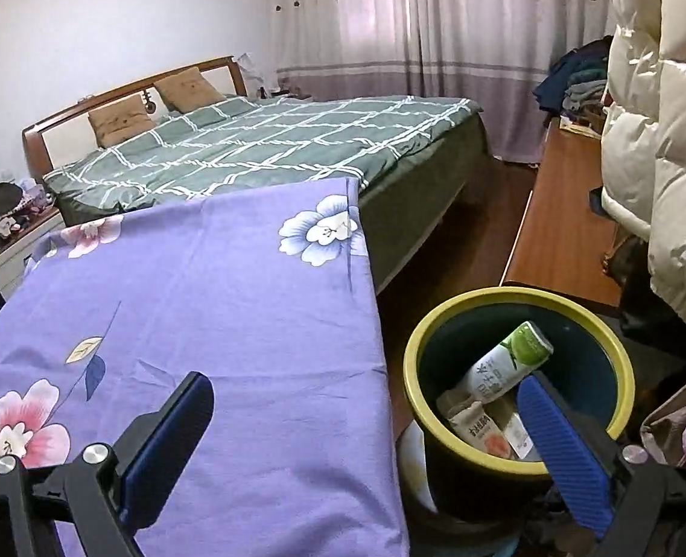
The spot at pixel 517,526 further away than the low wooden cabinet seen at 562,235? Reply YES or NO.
NO

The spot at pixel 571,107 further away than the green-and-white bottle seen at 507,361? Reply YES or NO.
YES

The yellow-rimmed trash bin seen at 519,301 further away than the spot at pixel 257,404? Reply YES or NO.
YES

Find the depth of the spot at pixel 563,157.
About 110.5 cm

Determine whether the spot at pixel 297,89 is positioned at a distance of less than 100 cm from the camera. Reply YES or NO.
NO

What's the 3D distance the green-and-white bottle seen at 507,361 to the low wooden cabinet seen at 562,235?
About 48.3 cm

